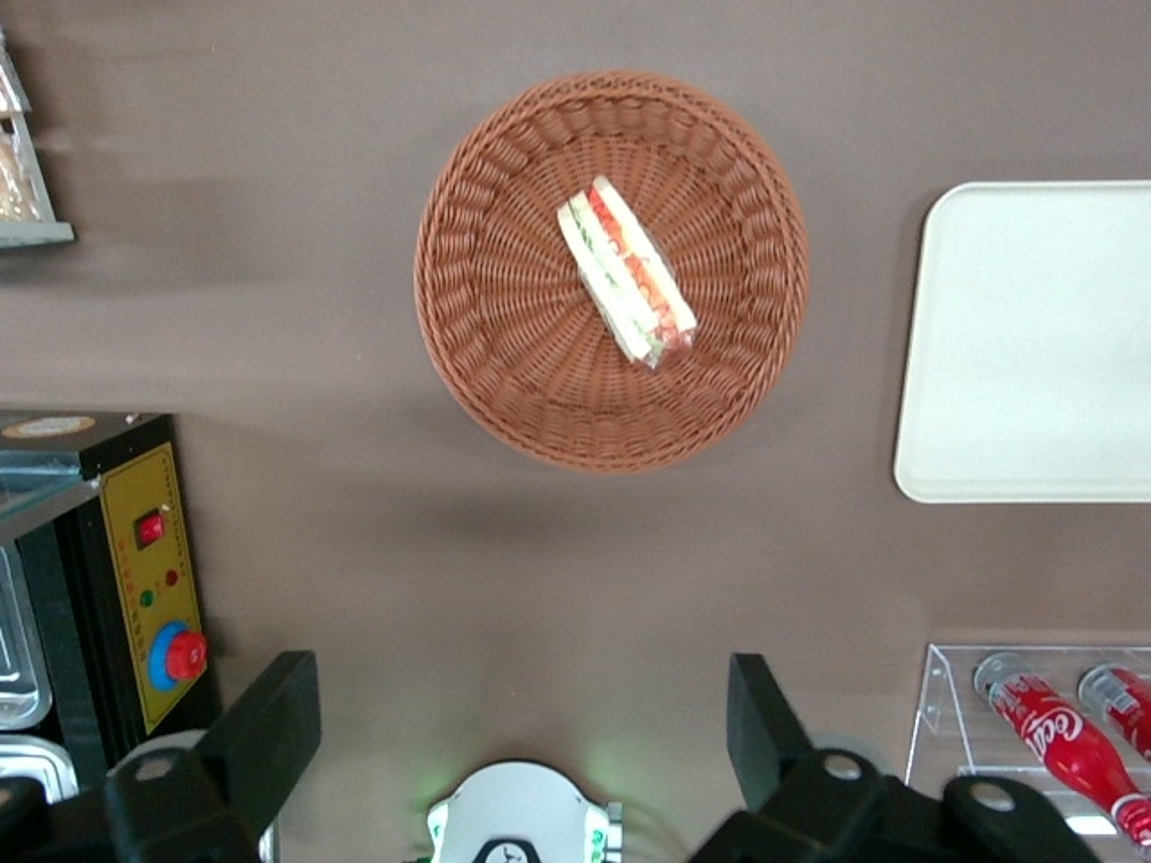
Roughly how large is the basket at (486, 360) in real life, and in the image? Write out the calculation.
Physical size ≈ 29.2 cm
Opposite edges: (611, 72), (611, 471)
Apparent size = 471 − 72 = 399 px
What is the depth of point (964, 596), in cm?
65.1
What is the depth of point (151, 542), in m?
0.581
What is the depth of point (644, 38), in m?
0.524
